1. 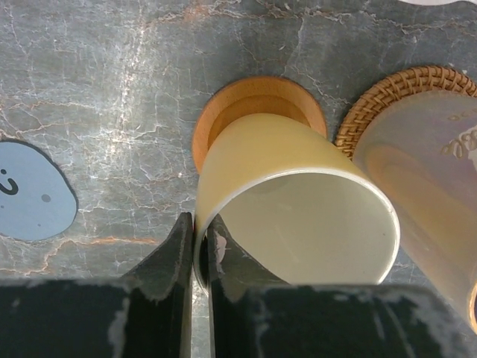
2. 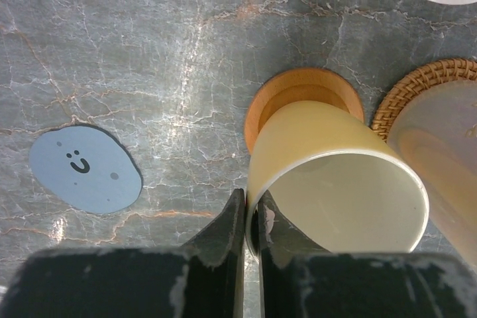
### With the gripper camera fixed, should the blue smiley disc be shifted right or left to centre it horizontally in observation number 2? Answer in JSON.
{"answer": "right"}

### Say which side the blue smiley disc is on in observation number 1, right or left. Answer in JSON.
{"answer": "left"}

